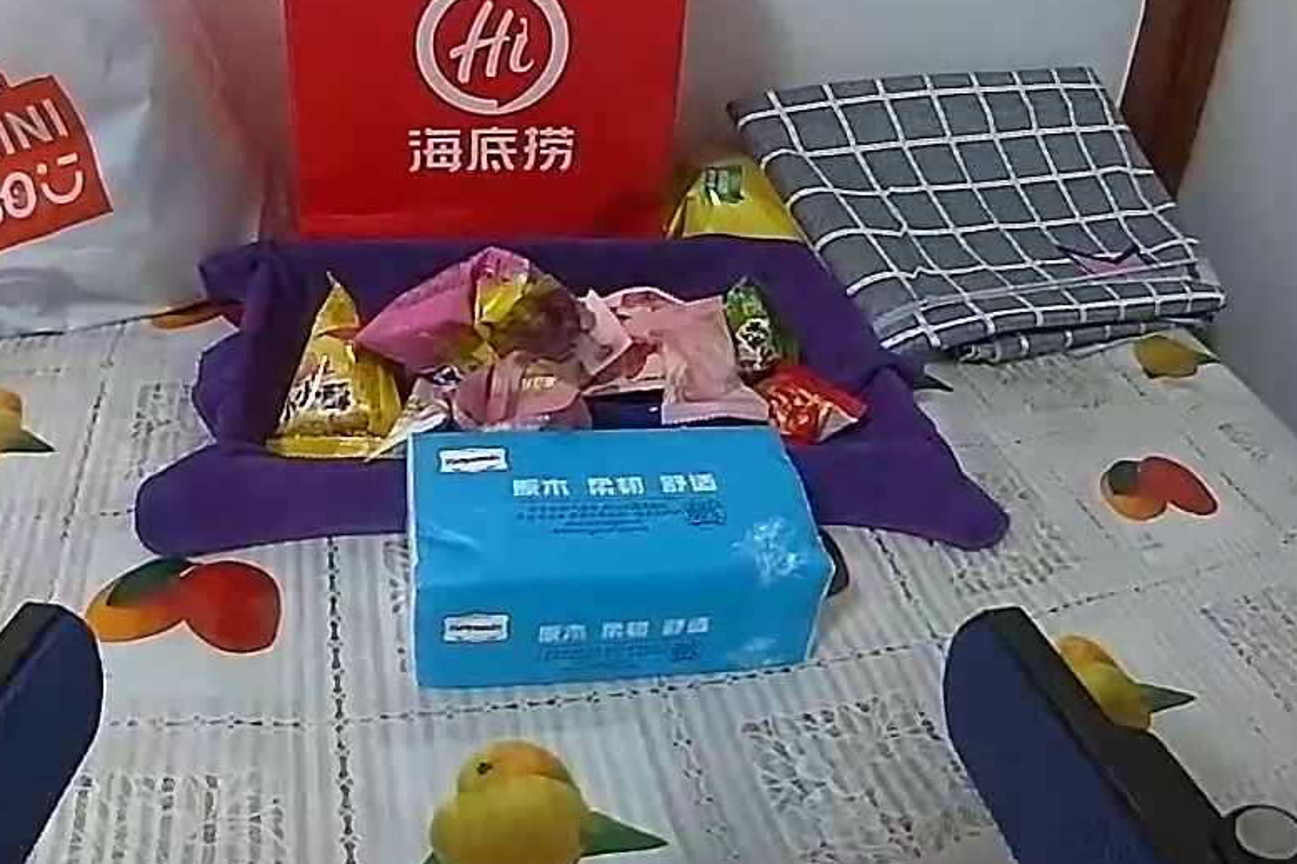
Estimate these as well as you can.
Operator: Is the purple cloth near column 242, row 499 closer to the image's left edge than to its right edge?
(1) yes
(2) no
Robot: 1
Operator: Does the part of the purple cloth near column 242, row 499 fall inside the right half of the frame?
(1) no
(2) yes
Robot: 1
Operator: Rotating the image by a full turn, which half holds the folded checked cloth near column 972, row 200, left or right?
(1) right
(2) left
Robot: 1
